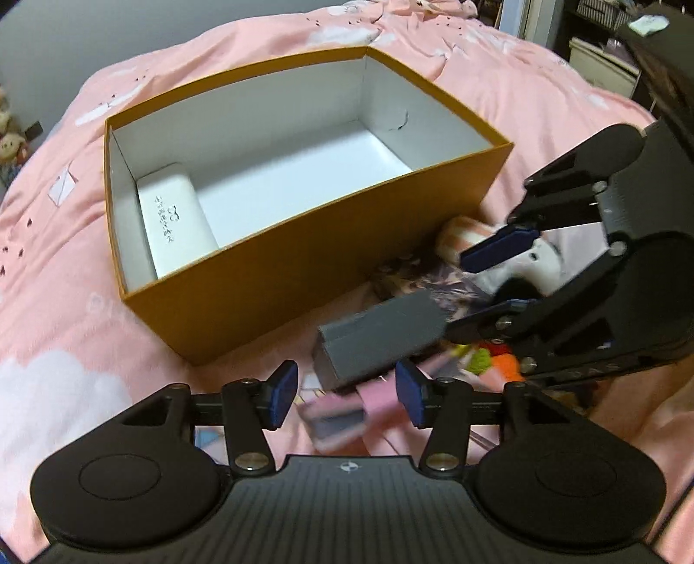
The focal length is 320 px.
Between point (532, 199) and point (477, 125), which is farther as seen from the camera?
point (477, 125)

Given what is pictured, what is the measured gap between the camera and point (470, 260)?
7.39 inches

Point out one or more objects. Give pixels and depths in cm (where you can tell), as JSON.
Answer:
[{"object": "pink case", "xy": [342, 411]}, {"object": "open orange box", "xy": [303, 277], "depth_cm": 21.2}, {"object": "grey box", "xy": [377, 342]}, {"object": "white plush", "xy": [533, 260], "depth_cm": 22.2}, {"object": "white case", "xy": [178, 216], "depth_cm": 26.0}]

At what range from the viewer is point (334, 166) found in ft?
1.132

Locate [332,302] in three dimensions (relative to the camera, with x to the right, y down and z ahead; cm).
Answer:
(-1.3, 0.9, 26.4)

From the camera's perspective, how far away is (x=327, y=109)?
352mm

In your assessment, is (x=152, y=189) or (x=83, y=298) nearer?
(x=83, y=298)

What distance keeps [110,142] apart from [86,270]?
115 millimetres

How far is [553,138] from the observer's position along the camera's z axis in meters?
0.270

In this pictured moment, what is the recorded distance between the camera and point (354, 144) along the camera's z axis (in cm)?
36.7

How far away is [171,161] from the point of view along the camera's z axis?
28.7cm

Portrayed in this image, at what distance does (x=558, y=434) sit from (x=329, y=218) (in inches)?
5.95

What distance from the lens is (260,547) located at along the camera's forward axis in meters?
0.039

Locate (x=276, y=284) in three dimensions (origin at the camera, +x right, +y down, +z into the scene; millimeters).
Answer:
(-45, -5, 201)

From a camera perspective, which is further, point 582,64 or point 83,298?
point 582,64

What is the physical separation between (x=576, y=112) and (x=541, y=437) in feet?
1.320

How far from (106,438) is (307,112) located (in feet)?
1.233

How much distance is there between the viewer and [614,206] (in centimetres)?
9.3
